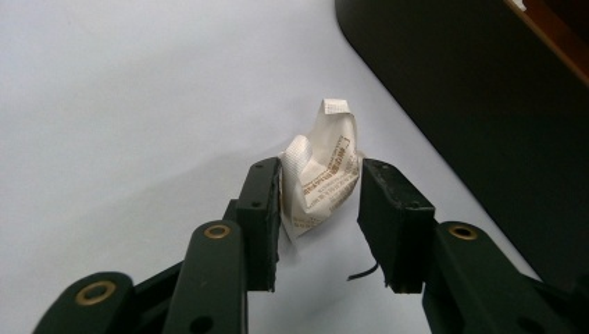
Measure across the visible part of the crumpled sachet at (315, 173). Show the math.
Actual size ≈ 3.8 cm
Edges: (282, 217), (355, 122)
Size in pixels = √((355 − 282)² + (217 − 122)²) = 120 px
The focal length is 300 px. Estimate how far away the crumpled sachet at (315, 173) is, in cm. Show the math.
Depth = focal length × actual size ÷ size in pixels = 300 × 3.8 ÷ 120 = 9.5 cm
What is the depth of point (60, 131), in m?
0.12
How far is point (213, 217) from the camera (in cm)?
11.6
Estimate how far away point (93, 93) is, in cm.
12.3
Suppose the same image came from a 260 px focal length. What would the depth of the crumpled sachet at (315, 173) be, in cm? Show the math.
Depth = focal length × actual size ÷ size in pixels = 260 × 3.8 ÷ 120 = 8.2 cm
